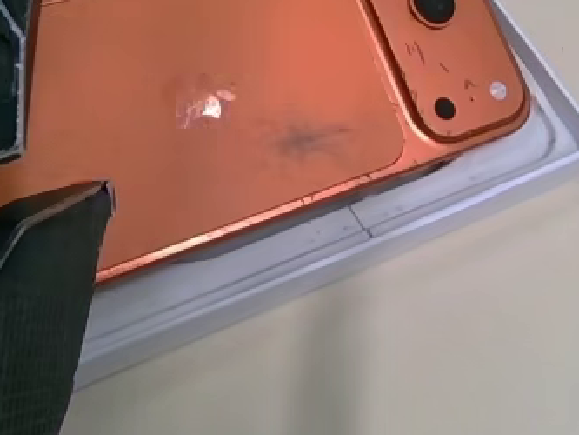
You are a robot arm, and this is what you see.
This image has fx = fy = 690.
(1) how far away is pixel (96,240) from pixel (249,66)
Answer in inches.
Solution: 3.6 in or so.
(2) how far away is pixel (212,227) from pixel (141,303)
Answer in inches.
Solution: 1.6 in or so.
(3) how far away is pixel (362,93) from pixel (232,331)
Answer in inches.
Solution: 3.0 in or so.
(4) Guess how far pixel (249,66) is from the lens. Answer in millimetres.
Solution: Approximately 174 mm.
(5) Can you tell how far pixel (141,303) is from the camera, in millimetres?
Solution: It's roughly 190 mm from the lens.
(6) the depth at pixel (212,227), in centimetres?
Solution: 16.2 cm or so.
